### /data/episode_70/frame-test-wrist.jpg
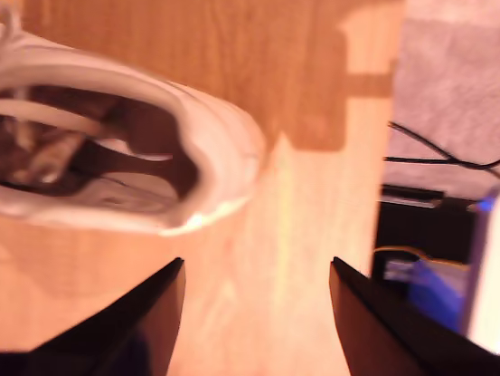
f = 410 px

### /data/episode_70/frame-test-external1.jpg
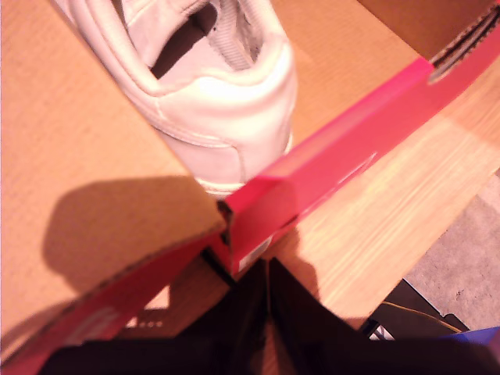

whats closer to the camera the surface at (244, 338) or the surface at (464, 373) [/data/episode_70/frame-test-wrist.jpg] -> the surface at (464, 373)
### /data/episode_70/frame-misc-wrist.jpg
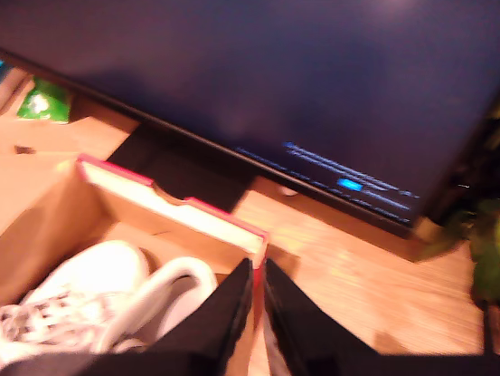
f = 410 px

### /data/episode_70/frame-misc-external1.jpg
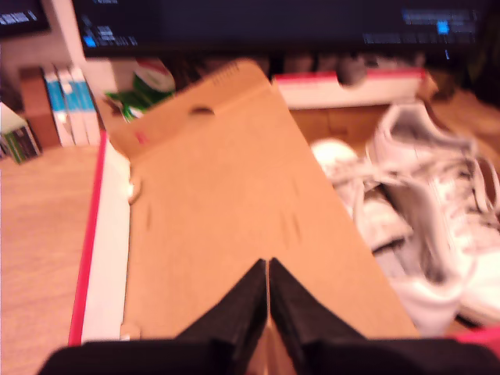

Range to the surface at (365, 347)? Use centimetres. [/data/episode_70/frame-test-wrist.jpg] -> approx. 10.2 cm
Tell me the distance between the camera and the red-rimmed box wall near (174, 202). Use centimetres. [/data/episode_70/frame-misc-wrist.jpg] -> approx. 40.3 cm
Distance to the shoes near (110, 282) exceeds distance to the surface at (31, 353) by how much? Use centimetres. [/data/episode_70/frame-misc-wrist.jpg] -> approx. 9.0 cm
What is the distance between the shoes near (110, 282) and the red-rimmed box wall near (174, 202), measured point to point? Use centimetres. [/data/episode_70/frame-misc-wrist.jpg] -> approx. 10.0 cm
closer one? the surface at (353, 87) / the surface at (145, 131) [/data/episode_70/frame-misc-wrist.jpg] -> the surface at (353, 87)
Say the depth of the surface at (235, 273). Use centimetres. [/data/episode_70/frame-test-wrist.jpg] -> approx. 27.5 cm
